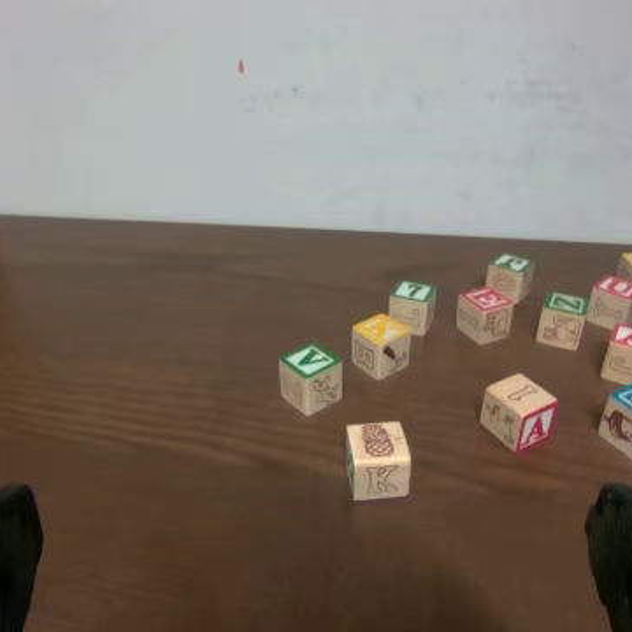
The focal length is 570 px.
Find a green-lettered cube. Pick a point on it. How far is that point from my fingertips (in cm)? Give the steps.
Where the fingertips would meet: at (303, 519), depth ~ 9.5 cm
Green-lettered cube: at (311, 376), depth ~ 35.7 cm
Ahead = object depth - fingertip depth = 35.7 - 9.5 = 26.2 cm
Right of the fingertips ~ 0.2 cm
Down from the fingertips ~ 0.3 cm
Total distance = sqrt(ahead**2 + right**2 + down**2) = sqrt(26.2**2 + 0.2**2 + 0.3**2) = 26.2 cm
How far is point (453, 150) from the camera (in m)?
0.571
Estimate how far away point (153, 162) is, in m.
0.640
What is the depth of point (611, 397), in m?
0.331
